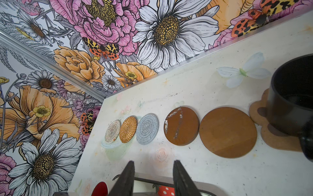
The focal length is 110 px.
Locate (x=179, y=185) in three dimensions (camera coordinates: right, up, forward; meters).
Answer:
(0.017, -0.049, 0.071)

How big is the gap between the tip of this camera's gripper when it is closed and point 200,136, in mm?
218

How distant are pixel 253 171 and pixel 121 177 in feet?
0.839

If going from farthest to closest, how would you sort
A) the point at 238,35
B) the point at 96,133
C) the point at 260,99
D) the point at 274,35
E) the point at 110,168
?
the point at 96,133
the point at 110,168
the point at 238,35
the point at 274,35
the point at 260,99

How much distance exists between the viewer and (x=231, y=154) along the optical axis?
0.226 m

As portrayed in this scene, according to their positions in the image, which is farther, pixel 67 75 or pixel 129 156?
pixel 67 75

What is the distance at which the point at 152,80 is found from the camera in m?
0.532

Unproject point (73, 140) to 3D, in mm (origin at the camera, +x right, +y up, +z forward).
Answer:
(-477, -205, 658)

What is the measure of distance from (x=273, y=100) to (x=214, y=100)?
0.139 meters

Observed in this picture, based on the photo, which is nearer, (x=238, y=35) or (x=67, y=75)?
(x=238, y=35)

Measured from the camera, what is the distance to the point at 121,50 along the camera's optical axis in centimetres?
49.0

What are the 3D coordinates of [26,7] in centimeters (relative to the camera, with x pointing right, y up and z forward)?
(-46.2, 32.9, 40.2)

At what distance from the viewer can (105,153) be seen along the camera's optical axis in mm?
496

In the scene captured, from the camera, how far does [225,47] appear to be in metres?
0.375

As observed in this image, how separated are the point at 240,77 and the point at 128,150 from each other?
16.49 inches

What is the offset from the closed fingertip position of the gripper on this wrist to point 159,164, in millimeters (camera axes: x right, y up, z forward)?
(19, -114, 225)

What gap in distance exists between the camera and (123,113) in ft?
1.834

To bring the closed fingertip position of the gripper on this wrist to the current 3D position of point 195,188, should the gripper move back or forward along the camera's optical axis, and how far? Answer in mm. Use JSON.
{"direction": "back", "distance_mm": 30}

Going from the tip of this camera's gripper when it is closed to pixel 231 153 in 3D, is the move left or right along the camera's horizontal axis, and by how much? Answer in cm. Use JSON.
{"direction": "right", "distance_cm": 16.3}

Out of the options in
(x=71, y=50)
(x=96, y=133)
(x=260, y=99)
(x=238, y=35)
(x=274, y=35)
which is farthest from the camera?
(x=96, y=133)

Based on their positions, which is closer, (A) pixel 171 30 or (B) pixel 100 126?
(A) pixel 171 30

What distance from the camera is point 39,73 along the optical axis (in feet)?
1.947

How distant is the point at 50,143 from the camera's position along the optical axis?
0.575 metres

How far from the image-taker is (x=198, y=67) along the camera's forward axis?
397 mm

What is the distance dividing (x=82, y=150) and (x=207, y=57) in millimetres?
817

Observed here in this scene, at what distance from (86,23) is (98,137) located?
0.495m

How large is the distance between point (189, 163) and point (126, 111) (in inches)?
14.52
